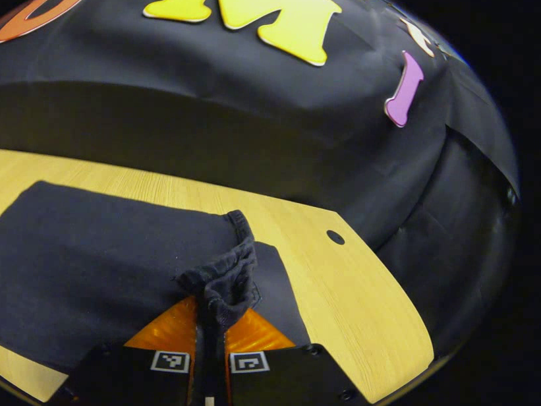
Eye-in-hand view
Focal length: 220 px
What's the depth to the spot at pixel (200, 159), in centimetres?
34.8 centimetres
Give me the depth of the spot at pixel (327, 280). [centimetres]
32.4 centimetres
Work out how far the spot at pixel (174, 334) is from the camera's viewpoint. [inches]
3.2 inches
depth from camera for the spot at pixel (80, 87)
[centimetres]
17.4 centimetres
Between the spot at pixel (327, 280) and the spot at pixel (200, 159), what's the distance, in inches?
12.6 inches
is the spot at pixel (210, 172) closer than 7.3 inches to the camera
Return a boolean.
False
